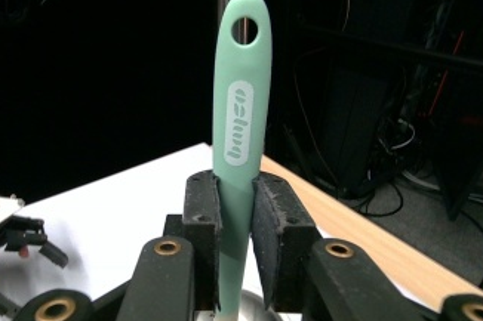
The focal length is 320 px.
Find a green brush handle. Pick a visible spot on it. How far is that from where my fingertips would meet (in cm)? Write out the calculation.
Where the fingertips would meet: at (227, 197), depth ~ 11.2 cm
Green brush handle: at (243, 59), depth ~ 8.1 cm
Forward = object depth - fingertip depth = 8.1 - 11.2 = -3.1 cm
Right of the fingertips ~ 0.2 cm
Down from the fingertips ~ -3.7 cm
Total distance = sqrt(forward**2 + right**2 + down**2) = sqrt((-3.1)**2 + 0.2**2 + (-3.7)**2) = 4.8 cm
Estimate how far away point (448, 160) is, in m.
1.325
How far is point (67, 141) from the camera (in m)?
1.120
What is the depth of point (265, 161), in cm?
68.3
